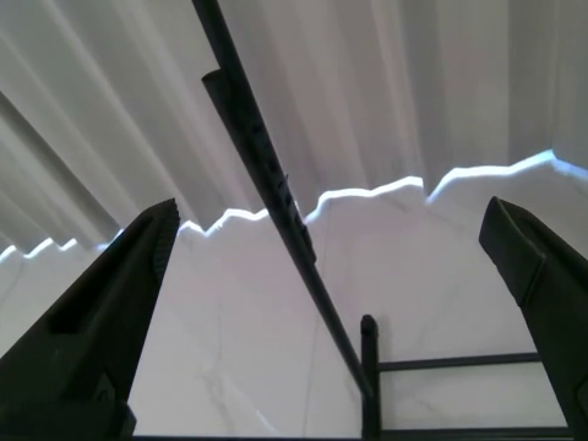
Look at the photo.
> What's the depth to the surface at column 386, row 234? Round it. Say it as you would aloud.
forty-four inches
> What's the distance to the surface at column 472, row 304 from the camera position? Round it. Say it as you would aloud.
thirty-five inches
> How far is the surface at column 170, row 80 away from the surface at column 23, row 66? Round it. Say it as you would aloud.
sixteen inches
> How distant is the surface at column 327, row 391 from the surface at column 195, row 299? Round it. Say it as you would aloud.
twenty inches
